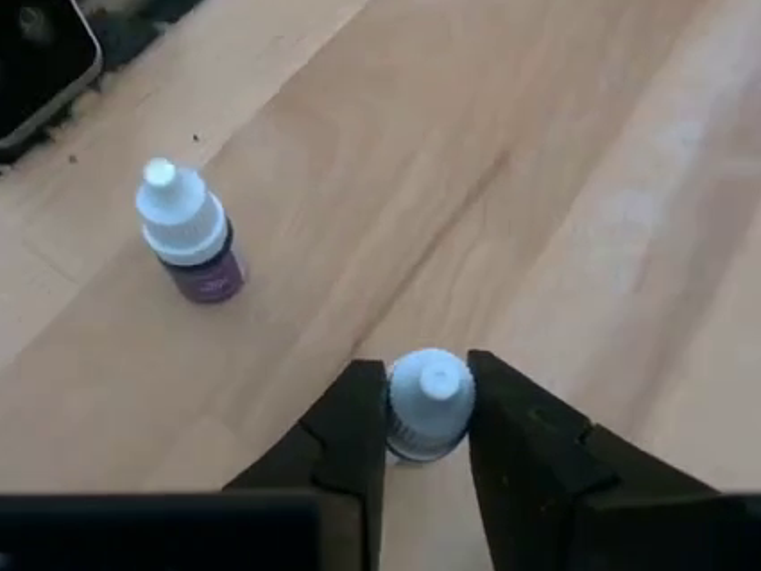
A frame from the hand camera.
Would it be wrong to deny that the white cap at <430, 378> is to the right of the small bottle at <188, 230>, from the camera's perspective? yes
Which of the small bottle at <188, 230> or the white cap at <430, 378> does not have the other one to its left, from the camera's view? the small bottle
